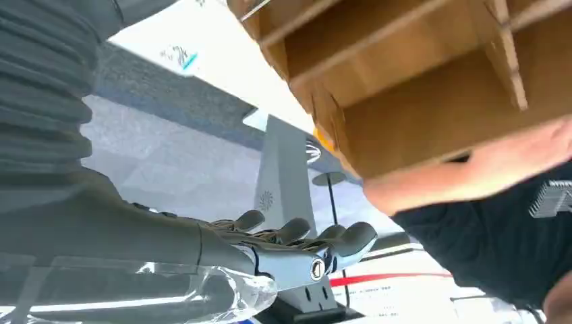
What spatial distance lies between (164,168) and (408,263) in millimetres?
4863

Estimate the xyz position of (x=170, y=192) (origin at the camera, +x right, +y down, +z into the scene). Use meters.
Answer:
(-1.030, 0.250, 2.581)

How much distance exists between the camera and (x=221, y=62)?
0.273 meters

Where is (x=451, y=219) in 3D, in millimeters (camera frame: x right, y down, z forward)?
(351, 117, 617)

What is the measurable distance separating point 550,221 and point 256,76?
27.61 inches

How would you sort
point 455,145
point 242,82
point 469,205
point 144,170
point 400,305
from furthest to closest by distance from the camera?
point 400,305 → point 144,170 → point 469,205 → point 242,82 → point 455,145

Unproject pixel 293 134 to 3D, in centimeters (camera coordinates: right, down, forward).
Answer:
(3.8, -15.8, 154.7)

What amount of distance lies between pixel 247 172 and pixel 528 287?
1.981 meters

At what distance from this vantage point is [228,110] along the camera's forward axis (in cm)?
160.2

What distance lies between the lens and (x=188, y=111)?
1.565 m

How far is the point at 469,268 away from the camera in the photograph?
62.0cm

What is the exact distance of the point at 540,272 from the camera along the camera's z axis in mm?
591

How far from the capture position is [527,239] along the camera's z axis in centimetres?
60.2

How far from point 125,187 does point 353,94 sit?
2.555 meters

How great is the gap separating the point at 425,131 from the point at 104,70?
1.392 meters

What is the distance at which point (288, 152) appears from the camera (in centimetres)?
145.9

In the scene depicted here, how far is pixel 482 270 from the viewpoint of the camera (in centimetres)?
61.2

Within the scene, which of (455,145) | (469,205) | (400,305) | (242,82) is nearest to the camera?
(455,145)

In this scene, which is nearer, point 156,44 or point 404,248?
point 156,44

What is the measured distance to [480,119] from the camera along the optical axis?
168mm

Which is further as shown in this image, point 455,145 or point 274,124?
point 274,124

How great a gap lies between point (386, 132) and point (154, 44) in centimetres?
17.8

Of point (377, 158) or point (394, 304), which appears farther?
point (394, 304)
